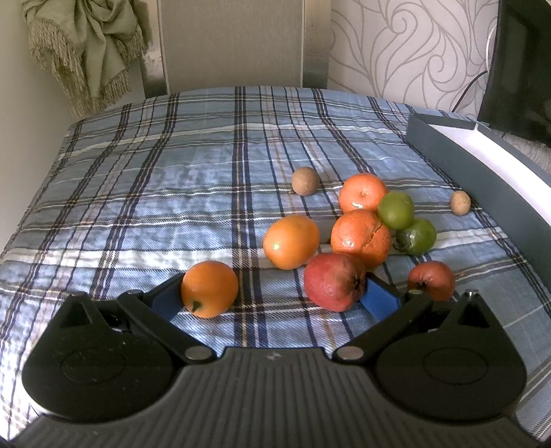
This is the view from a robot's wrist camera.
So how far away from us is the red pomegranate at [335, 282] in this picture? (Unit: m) Roughly 0.125 meters.
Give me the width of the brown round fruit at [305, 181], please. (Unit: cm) Roughly 2.5 centimeters.
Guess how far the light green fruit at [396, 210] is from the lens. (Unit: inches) Roughly 6.0 inches.
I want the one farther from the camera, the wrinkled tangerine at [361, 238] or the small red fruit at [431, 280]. The wrinkled tangerine.
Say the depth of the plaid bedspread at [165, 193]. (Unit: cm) Roughly 22.4 centimeters.
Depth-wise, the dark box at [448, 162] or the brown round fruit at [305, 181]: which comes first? The brown round fruit.
